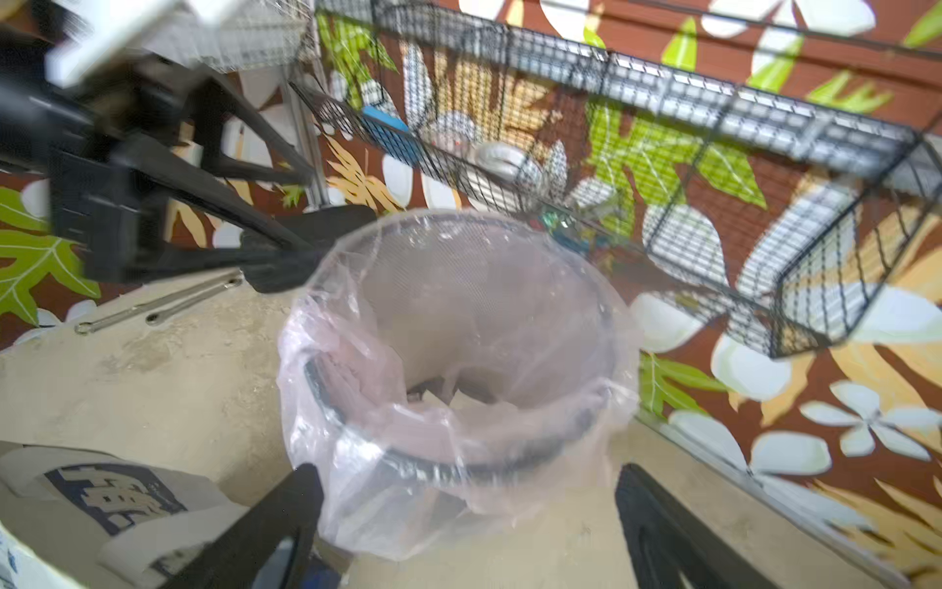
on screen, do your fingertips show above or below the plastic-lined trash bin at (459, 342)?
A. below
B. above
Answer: A.
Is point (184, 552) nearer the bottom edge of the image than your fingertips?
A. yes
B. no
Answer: A.
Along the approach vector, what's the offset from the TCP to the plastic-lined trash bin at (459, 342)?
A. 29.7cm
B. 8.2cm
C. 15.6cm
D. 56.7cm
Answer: A.
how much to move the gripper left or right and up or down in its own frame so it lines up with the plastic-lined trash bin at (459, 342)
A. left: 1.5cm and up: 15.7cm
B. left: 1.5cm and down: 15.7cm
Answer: B.
